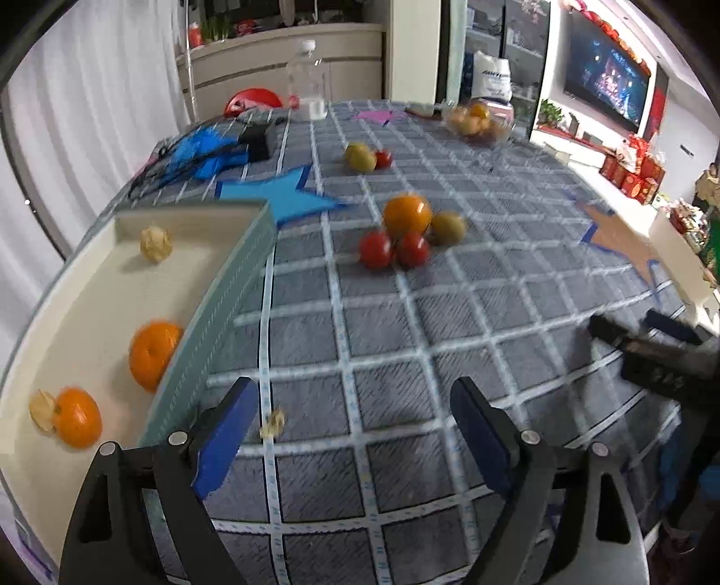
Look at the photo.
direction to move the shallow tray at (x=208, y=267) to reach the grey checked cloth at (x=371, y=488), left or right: right
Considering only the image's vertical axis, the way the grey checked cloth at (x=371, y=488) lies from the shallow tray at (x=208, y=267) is down.
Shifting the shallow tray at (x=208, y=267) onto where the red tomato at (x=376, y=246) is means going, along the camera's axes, 4.7in to the right, 0.3in up and 0.4in back.
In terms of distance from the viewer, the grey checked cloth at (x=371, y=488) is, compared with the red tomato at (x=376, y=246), closer.
